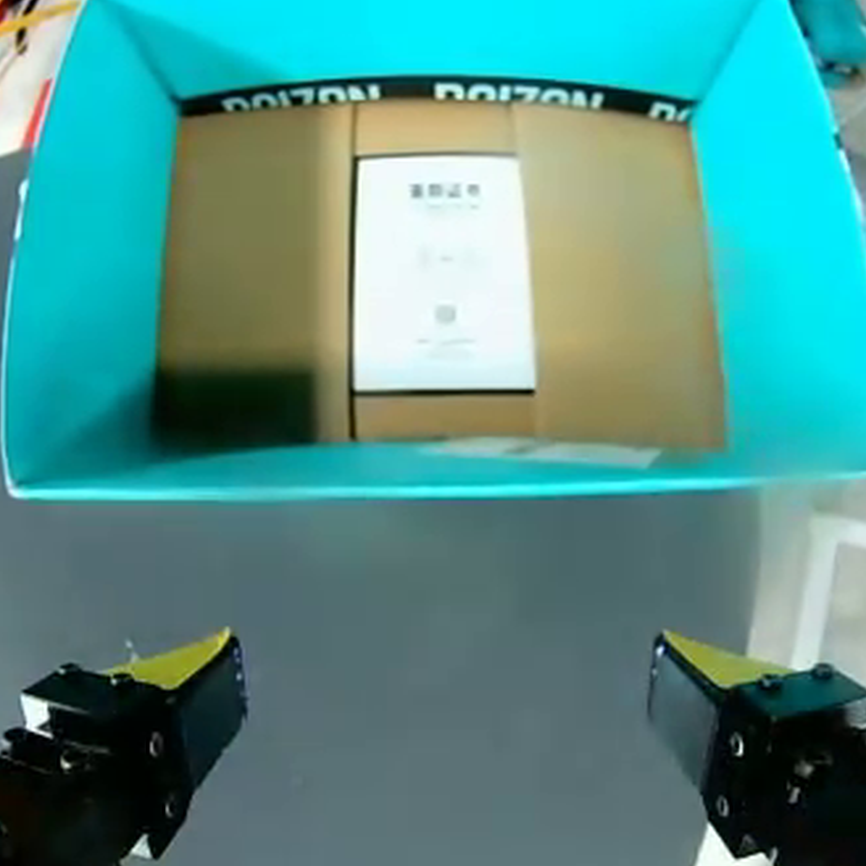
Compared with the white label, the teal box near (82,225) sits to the left in the photo.
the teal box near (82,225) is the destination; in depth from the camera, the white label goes closer
